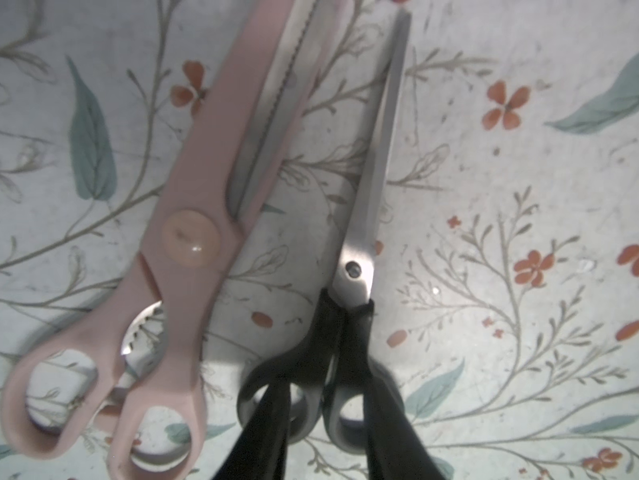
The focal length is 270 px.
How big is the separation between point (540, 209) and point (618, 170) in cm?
2.2

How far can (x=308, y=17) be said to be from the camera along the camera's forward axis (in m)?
0.06

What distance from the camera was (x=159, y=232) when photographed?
7.8cm

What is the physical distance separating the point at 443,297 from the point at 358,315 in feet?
0.10

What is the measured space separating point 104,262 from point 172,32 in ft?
0.23

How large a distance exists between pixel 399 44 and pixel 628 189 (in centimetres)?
7.9

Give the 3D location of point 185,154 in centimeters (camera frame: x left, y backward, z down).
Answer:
(3.5, -7.1, -2.1)

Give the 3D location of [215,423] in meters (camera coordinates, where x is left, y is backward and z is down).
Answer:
(0.045, -0.115, 0.073)

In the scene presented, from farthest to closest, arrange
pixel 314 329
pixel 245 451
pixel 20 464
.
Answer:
pixel 20 464
pixel 314 329
pixel 245 451

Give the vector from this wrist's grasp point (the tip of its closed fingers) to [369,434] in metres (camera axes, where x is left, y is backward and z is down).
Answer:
(-0.014, 0.013, 0.006)

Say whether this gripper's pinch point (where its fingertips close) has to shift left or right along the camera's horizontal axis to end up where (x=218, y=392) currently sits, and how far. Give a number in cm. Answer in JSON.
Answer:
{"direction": "left", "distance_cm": 4.2}

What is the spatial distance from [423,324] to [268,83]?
0.09 metres

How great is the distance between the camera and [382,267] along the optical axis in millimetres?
89

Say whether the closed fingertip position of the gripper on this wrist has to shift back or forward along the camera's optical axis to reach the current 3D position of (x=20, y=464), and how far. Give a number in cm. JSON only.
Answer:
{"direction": "forward", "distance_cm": 3.2}

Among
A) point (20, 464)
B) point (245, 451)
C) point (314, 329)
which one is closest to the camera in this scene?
point (245, 451)

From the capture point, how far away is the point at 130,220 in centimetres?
8.6

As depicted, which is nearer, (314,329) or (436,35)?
(436,35)

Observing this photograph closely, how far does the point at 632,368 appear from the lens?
100mm

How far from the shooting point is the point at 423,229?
3.30 inches

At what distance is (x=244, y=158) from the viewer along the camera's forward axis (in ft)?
0.24

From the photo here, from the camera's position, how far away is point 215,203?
7.5 cm

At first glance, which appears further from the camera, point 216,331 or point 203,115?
point 216,331

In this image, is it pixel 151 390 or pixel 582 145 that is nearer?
pixel 582 145

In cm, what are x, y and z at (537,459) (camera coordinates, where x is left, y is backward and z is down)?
(-9.7, -11.8, 9.1)

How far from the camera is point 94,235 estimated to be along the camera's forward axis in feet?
0.29

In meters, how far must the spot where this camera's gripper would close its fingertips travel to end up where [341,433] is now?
0.02

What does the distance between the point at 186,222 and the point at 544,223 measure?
0.352 feet
